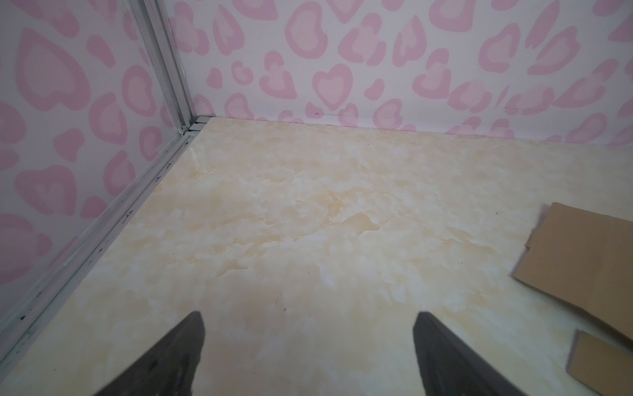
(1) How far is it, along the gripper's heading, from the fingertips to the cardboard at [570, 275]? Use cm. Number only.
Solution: 9
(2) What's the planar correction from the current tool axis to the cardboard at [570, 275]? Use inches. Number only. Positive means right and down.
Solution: [10, 3]
